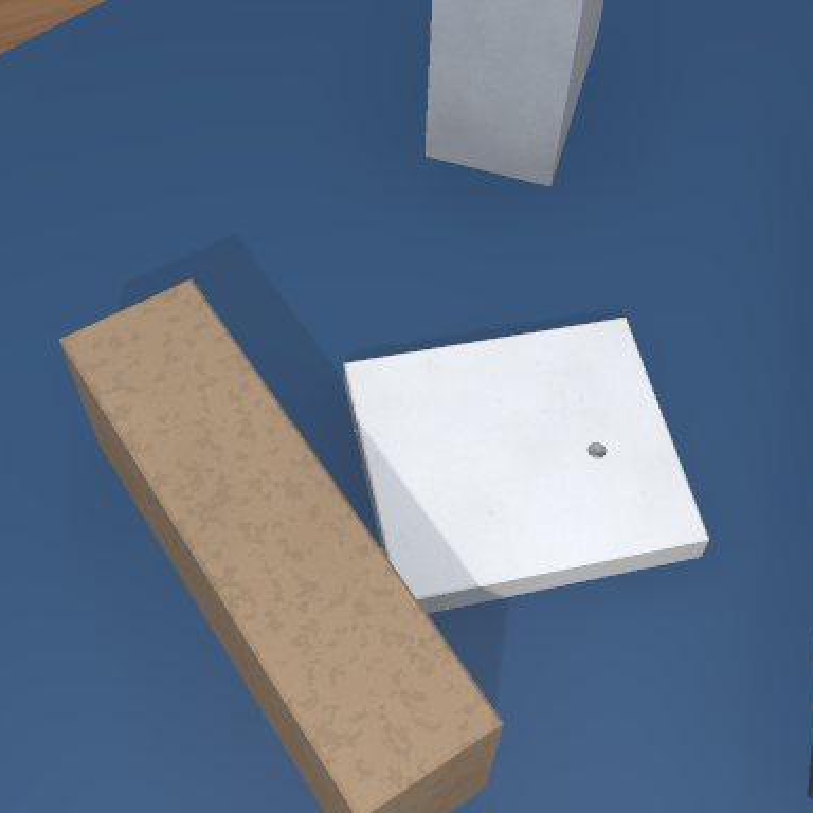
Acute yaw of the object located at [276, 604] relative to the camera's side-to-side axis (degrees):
57
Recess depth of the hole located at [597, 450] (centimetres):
0.6
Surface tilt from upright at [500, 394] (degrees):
90
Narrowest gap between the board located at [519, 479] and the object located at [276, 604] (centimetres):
0.5
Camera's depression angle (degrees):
58
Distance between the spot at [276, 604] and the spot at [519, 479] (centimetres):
7.8
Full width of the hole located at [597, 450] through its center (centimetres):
0.5
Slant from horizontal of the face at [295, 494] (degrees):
0
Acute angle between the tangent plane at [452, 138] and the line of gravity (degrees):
0
